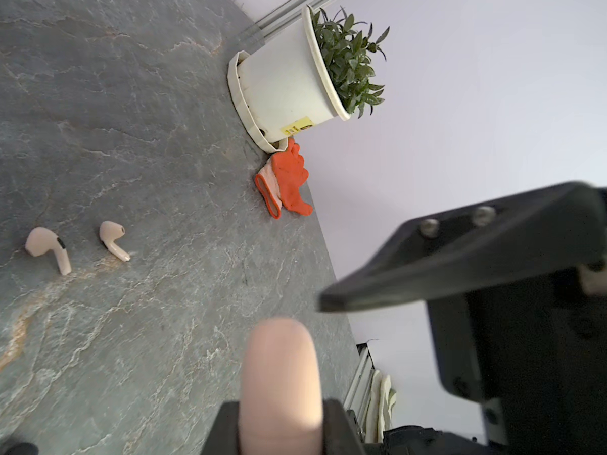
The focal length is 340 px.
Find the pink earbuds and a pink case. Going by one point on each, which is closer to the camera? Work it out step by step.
Pink earbuds: pixel (42, 238), depth ≈ 20.7 cm
Pink case: pixel (281, 375), depth ≈ 7.9 cm
Comparison: 7.9 < 20.7
Answer: pink case
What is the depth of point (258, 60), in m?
0.517
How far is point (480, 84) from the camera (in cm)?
65.3
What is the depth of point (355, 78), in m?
0.488
